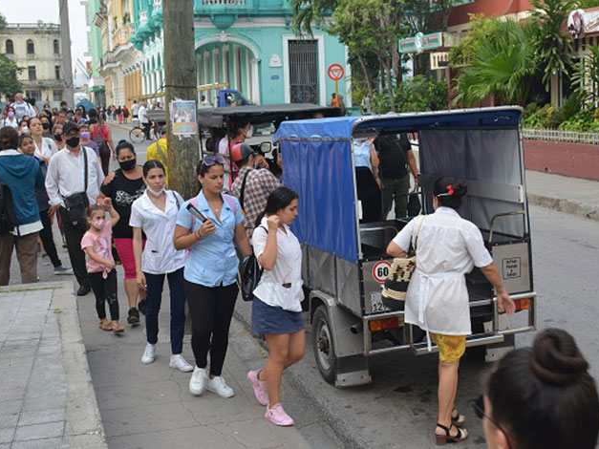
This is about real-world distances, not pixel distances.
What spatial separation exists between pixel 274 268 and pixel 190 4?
330cm

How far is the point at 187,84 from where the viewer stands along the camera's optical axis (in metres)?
7.54

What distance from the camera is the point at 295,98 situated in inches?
1552

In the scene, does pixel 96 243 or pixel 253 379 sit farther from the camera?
pixel 96 243

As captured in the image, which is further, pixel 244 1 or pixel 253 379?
pixel 244 1

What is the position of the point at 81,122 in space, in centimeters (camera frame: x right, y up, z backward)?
(-394, 184, -1457)

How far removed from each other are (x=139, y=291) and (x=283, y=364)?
3.11 meters

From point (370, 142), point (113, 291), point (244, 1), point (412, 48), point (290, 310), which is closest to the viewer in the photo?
point (290, 310)

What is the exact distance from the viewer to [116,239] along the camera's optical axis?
7.89 meters

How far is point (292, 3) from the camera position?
104 ft

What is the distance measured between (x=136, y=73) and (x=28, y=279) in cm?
5589

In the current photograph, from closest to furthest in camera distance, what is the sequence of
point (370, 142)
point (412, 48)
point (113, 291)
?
1. point (113, 291)
2. point (370, 142)
3. point (412, 48)

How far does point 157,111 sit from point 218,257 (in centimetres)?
2525

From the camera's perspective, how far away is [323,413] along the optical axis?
18.6 feet

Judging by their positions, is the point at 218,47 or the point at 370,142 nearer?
the point at 370,142

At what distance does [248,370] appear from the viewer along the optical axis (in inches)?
266

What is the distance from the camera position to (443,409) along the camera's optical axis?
493cm

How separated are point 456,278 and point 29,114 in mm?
20447

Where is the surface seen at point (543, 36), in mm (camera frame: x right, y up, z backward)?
(5587, 4305, -18395)

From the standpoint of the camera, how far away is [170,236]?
675 centimetres

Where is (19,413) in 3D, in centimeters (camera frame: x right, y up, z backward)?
(-168, -113, -484)

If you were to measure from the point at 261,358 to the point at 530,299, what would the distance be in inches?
95.4

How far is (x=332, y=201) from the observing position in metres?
6.08
